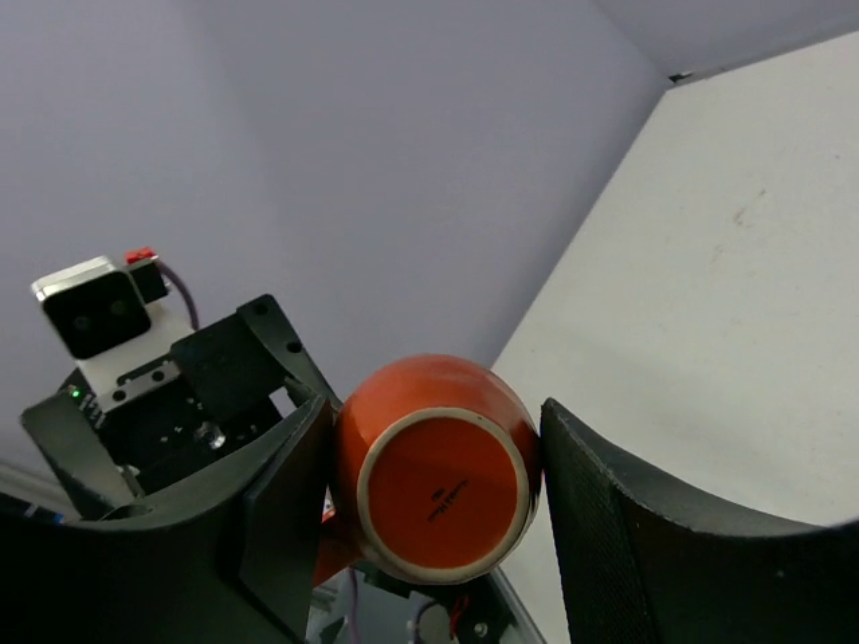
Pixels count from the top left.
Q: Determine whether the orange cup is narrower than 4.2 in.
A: yep
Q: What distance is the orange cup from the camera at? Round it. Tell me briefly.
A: Depth: 5 in.
